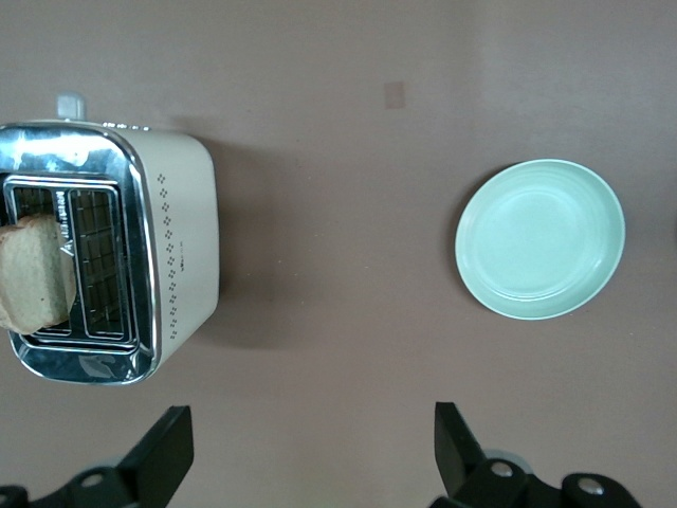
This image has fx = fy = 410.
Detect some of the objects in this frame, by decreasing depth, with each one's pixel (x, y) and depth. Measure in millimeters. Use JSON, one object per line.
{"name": "mint green plate", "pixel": [540, 239], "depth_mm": 505}
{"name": "bread slice", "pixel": [37, 278], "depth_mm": 365}
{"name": "silver toaster", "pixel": [134, 207], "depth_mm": 352}

